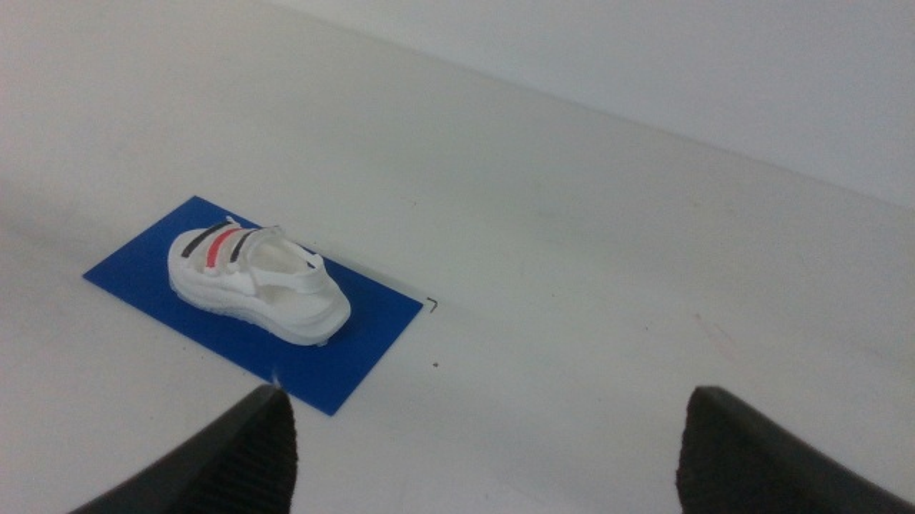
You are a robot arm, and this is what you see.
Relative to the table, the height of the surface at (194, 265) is 4 cm.
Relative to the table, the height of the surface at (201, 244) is 5 cm.
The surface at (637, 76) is 4 cm above the table.
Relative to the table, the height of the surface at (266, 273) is 5 cm.
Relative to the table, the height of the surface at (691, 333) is 0 cm.
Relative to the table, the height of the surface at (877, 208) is 0 cm.
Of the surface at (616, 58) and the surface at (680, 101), the surface at (680, 101) is lower.
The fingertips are 21 cm off the table.
